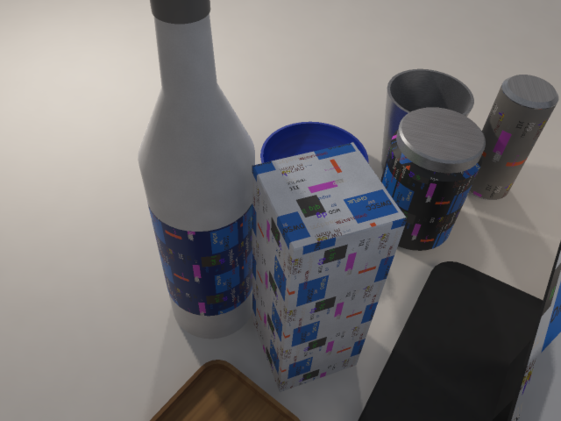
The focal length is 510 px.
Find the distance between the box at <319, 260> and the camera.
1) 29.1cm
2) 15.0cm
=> 1)
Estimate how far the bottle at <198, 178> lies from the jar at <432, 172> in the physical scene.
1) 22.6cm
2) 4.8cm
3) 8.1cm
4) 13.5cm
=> 1)
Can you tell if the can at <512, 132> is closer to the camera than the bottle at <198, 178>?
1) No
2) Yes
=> 1)
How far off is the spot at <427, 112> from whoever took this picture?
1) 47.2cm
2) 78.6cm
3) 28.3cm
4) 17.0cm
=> 1)
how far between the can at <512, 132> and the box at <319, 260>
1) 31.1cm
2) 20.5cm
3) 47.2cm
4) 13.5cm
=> 1)
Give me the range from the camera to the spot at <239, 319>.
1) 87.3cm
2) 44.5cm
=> 2)
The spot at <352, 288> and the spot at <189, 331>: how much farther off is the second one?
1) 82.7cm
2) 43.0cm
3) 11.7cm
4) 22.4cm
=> 3)
